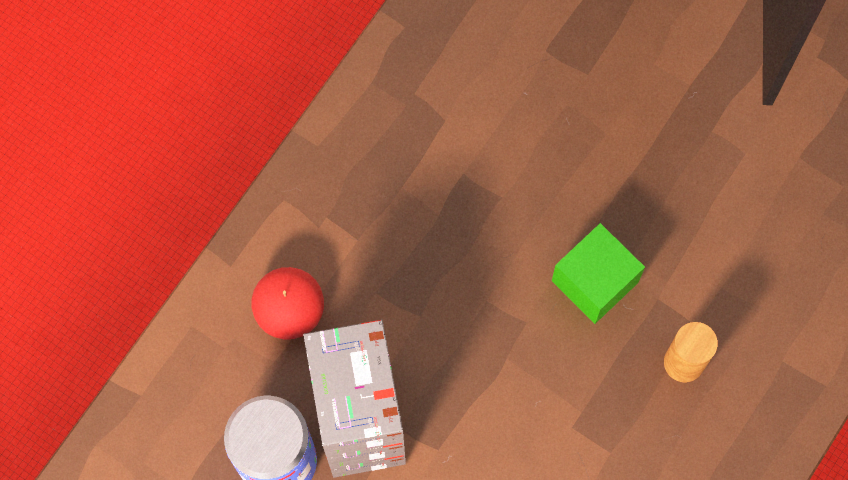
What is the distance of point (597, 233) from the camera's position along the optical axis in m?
1.584

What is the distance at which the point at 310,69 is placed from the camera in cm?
268.7

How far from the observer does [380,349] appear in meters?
1.446

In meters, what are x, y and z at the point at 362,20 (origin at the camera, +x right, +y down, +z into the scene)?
(-0.088, -0.316, 2.707)

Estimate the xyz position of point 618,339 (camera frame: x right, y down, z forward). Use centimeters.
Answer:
(16.7, 8.5, 161.3)

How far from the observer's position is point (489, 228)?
1641 mm

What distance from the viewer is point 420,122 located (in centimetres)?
166.8

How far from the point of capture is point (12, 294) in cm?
259.8

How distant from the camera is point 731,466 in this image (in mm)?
1583

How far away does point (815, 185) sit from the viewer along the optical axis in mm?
1650

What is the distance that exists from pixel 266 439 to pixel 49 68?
1349 mm

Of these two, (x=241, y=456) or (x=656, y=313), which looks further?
(x=656, y=313)

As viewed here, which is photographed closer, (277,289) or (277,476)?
(277,476)

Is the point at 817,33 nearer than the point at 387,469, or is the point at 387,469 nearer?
the point at 387,469

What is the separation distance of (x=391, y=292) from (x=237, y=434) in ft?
0.731

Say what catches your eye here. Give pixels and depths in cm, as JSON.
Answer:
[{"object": "cube", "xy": [597, 273], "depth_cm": 157.4}, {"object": "box", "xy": [355, 398], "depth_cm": 143.6}]

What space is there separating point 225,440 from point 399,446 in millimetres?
138

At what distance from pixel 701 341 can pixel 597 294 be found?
96 millimetres
